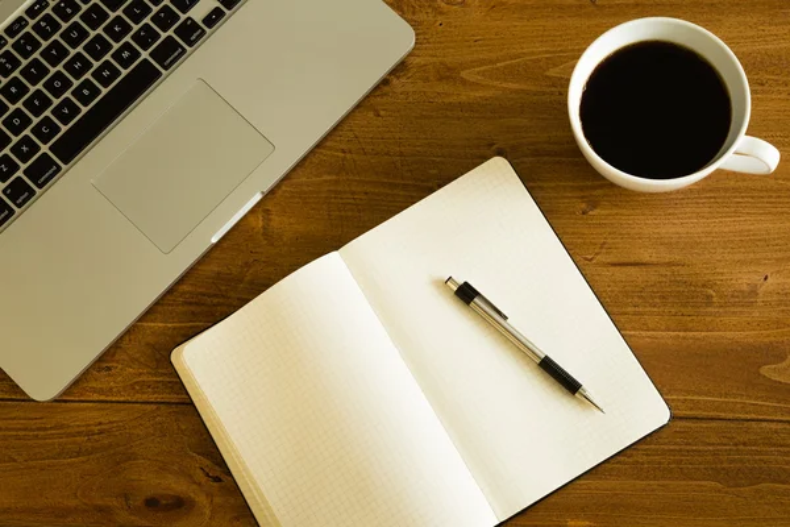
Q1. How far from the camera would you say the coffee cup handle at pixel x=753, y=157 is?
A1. About 76.2 cm.

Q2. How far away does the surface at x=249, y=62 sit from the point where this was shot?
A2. About 83.8 cm.

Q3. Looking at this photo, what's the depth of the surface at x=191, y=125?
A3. About 83.7 cm.

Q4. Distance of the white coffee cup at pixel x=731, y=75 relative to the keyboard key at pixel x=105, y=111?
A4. About 38.5 cm.

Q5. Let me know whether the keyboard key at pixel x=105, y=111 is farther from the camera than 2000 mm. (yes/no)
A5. No.

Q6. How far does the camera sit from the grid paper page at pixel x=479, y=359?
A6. About 81.5 cm.

